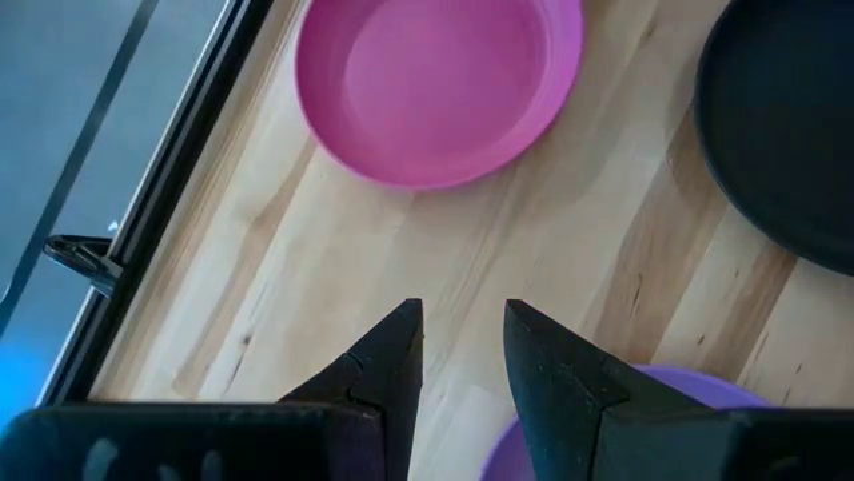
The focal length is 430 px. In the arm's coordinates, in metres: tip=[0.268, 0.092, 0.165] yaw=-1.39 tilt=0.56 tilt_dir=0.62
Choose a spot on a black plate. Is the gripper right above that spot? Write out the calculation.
Black plate: at (775, 74)
Where the gripper would land: (519, 315)
Gap right in the image: about 0.153 m
Gap up in the image: about 0.137 m
Image right, in the arm's axes = (cos(yaw), sin(yaw)) = (cos(-1.39), sin(-1.39)) = (0.180, -0.984)
Image up, in the arm's axes = (-sin(yaw), cos(yaw)) = (0.984, 0.180)
Move = gap right * image right + gap up * image up = 0.153 * (0.180, -0.984) + 0.137 * (0.984, 0.180) = (0.162, -0.126) m
Target = tip + move = (0.268, 0.092) + (0.162, -0.126) = (0.430, -0.034) m
Distance to move = sqrt(0.162^2 + (-0.126)^2) = 0.205 m
Lined up (within 0.02 m)? 0.205 >= 0.02, so no
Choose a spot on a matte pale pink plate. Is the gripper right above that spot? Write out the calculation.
Matte pale pink plate: at (434, 78)
Where the gripper would land: (519, 315)
Gap right in the image: about -0.051 m
Gap up in the image: about 0.165 m
Image right, in the arm's axes = (cos(yaw), sin(yaw)) = (cos(-1.39), sin(-1.39)) = (0.180, -0.984)
Image up, in the arm's axes = (-sin(yaw), cos(yaw)) = (0.984, 0.180)
Move = gap right * image right + gap up * image up = -0.051 * (0.180, -0.984) + 0.165 * (0.984, 0.180) = (0.153, 0.080) m
Target = tip + move = (0.268, 0.092) + (0.153, 0.080) = (0.421, 0.172) m
Distance to move = sqrt(0.153^2 + 0.080^2) = 0.173 m
Lined up (within 0.02 m)? 0.173 >= 0.02, so no
